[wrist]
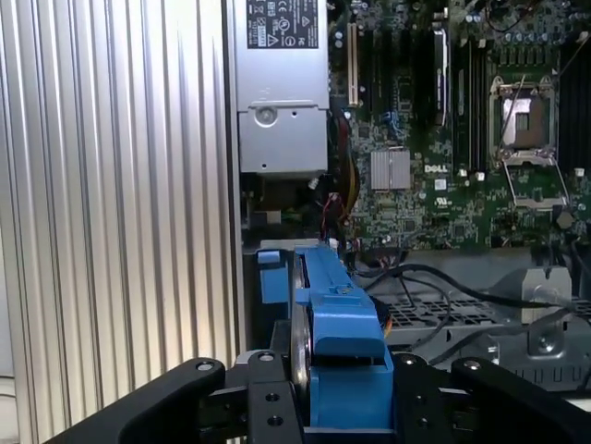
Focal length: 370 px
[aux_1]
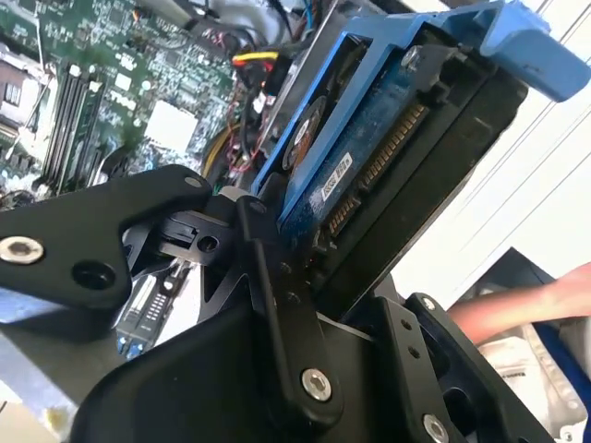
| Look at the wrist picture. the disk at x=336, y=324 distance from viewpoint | 10.6cm |
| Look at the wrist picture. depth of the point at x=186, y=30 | 41.0cm |
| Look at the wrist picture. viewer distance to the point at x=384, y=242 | 41.3cm |
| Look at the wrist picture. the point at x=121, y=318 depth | 42.7cm |
